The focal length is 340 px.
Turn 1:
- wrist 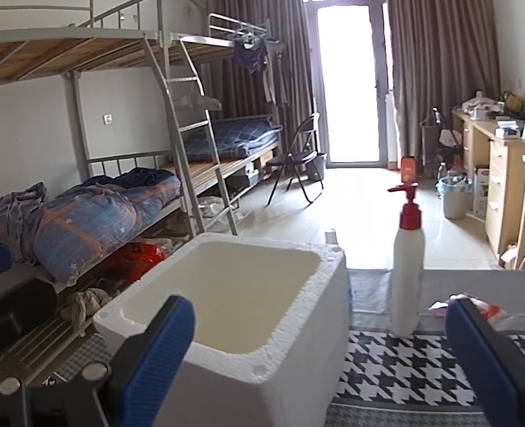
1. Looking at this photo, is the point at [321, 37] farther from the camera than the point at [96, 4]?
yes
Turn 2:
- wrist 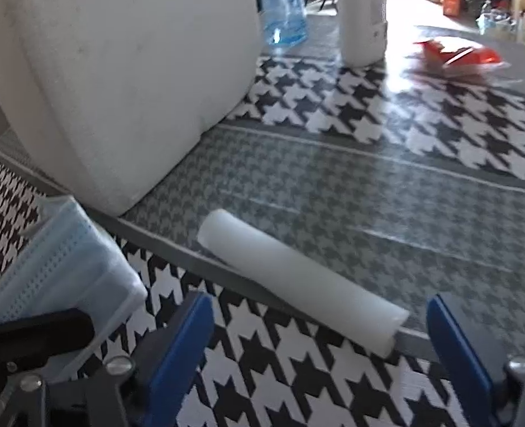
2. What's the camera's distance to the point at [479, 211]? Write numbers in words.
sixteen centimetres
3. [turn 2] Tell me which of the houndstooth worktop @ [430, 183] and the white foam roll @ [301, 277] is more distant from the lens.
the houndstooth worktop
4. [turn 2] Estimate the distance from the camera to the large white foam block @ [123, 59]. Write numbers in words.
seventeen centimetres
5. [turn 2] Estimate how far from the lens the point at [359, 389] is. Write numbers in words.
twelve centimetres
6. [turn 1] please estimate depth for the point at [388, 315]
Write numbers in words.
forty-five centimetres
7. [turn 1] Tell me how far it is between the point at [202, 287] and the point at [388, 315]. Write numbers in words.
twenty-six centimetres
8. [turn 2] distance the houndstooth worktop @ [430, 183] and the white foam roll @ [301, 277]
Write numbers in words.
ten centimetres
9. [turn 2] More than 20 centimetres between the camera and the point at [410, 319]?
no
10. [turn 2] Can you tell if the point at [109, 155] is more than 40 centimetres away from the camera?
no
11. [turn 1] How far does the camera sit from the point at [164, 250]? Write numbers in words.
two hundred twenty-four centimetres
